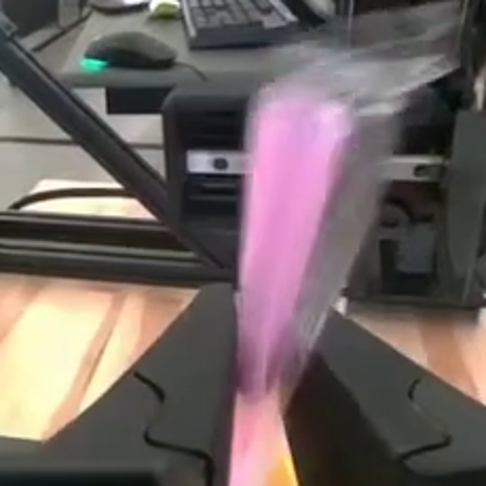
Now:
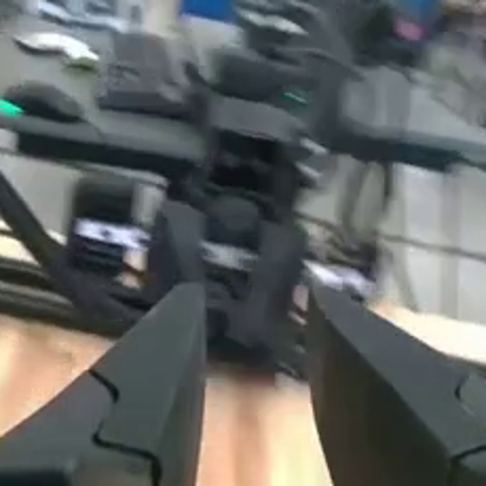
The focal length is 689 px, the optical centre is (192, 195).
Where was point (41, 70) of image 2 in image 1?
[122, 24]
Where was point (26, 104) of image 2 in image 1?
[111, 57]
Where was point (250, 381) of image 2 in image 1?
[444, 323]
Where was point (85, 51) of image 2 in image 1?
[166, 0]
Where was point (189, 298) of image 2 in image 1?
on the gripper
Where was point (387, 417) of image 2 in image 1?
on the gripper
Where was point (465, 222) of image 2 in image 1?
out of view
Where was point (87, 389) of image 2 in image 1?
on the gripper
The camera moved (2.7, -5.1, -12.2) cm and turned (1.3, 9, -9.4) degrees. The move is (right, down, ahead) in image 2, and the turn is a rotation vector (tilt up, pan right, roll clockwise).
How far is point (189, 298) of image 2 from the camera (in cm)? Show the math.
Match in image 1: it moves with the camera, so can't triangulate
Estimated depth ≈ 9.9 cm
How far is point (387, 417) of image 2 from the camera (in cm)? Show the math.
Match in image 1: it moves with the camera, so can't triangulate
Estimated depth ≈ 7.2 cm
